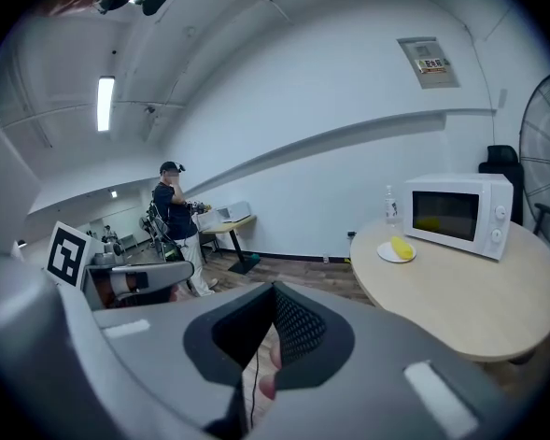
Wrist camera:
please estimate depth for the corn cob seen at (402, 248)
The corn cob seen at (402, 248) sits about 412 millimetres away.
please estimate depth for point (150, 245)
Point (150, 245) sits about 4858 millimetres away.
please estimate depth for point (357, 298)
Point (357, 298) sits about 1076 millimetres away.
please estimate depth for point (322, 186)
Point (322, 186) sits about 1454 millimetres away.
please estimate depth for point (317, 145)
Point (317, 145) sits about 1334 millimetres away.
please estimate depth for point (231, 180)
Point (231, 180) sits about 2144 millimetres away.
